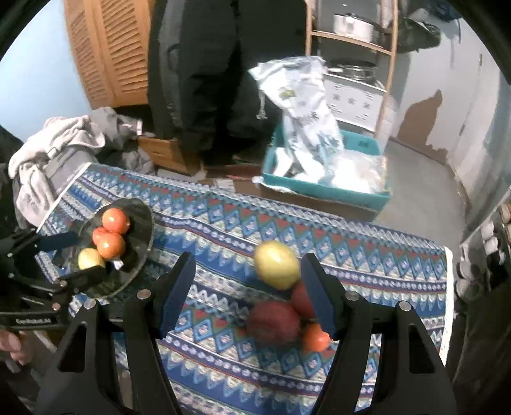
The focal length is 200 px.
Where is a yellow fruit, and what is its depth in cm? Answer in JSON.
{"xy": [277, 267], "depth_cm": 27.2}
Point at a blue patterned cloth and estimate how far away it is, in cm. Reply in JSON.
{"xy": [217, 371], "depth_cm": 21.7}
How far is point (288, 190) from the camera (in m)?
0.490
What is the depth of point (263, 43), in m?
0.400
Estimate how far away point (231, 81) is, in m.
0.494
